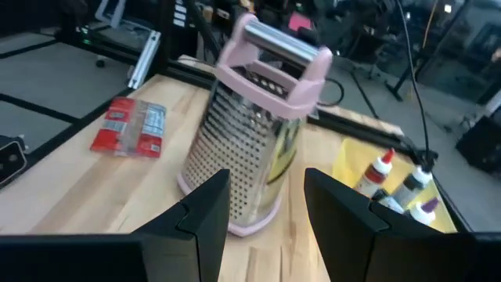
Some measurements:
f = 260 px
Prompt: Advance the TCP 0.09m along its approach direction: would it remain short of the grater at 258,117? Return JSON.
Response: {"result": true}

